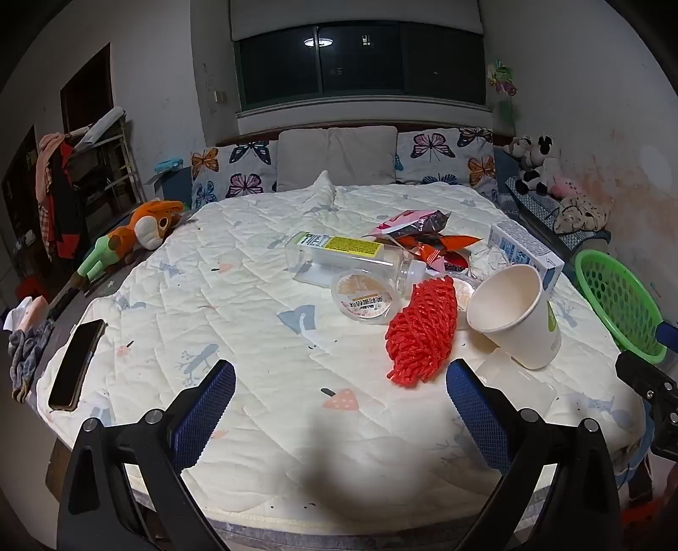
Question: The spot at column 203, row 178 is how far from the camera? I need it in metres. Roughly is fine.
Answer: Maybe 1.16 metres.

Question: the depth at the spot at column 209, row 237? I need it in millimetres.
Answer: About 477 millimetres.

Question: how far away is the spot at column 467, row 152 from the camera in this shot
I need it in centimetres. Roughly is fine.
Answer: 104 centimetres.

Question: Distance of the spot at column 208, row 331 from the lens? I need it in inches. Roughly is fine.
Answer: Depth: 11 inches.

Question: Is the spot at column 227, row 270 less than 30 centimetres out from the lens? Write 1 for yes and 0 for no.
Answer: 0

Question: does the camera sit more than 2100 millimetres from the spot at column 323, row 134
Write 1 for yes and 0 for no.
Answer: 0

